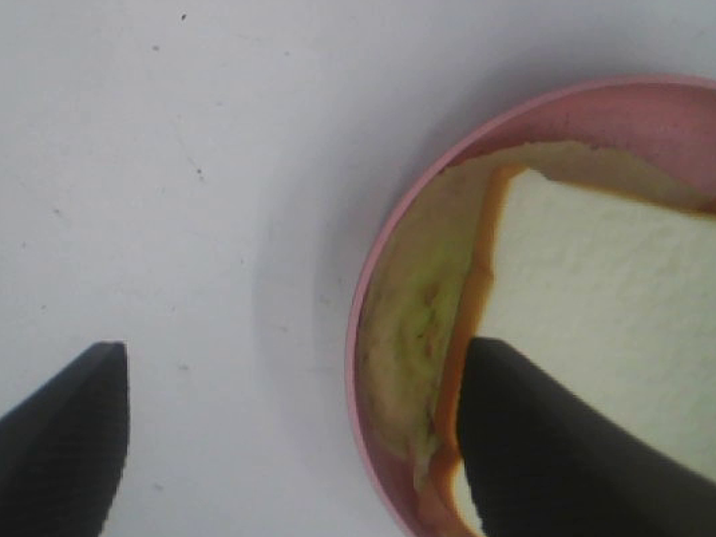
(1) Which way should the end effector shift to line up with the pink plate located at [664, 119], left or right?
Solution: Right
(2) How far is the pink plate located at [664, 119] from where the picture was taken?
Solution: 24.1 cm
(3) Relative to the claw's center line in the wrist camera, how far up or down is the pink plate located at [664, 119]?
Solution: Up by 1.9 cm
